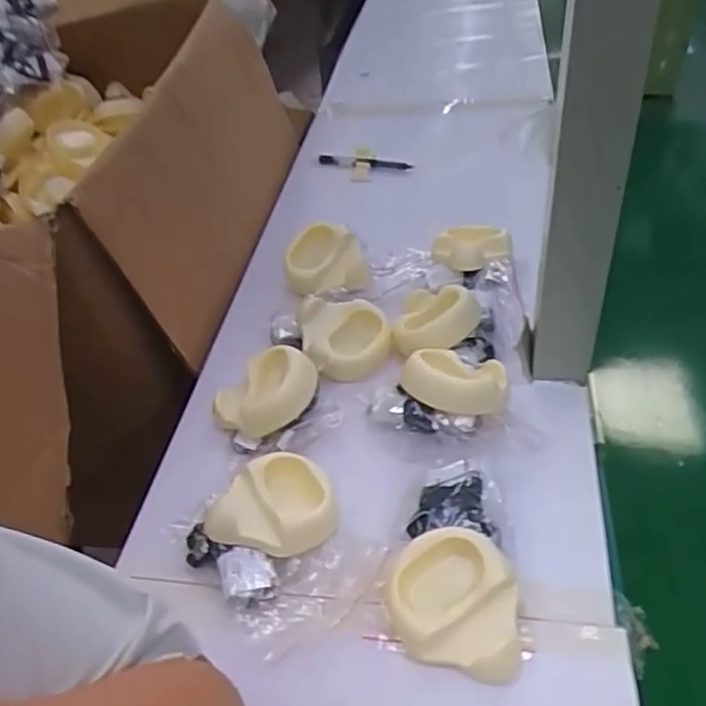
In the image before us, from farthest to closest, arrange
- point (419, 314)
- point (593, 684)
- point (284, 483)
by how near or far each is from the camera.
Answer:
point (419, 314)
point (284, 483)
point (593, 684)

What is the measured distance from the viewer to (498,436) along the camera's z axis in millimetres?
430

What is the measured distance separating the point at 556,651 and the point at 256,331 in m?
0.32

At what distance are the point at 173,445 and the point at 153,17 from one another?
502 mm

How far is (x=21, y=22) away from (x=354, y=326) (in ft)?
2.01

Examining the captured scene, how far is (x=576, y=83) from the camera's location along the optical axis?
1.116 ft

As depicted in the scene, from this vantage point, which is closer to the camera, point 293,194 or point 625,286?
point 293,194

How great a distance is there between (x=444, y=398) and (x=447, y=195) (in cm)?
37.0

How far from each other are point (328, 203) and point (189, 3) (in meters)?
0.25

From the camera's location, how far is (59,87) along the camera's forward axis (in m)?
0.77

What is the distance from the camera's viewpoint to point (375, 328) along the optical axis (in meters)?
0.50

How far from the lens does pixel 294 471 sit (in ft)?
1.35

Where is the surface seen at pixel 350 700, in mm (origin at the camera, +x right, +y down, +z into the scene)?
(-1, 170, 327)

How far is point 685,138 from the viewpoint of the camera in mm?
803

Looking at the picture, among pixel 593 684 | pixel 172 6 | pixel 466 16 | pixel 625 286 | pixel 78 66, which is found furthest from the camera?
pixel 466 16

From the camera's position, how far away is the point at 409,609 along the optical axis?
334 mm

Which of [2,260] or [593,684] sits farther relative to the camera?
[2,260]

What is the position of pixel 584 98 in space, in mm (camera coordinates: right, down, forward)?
(121, -133, 348)

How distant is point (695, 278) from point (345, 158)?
581 millimetres

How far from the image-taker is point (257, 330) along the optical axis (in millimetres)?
540

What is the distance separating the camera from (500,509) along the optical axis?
1.260 ft

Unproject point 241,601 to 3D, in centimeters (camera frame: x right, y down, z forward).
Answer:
(-6.1, 13.6, 36.7)

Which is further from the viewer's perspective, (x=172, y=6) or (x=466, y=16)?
(x=466, y=16)
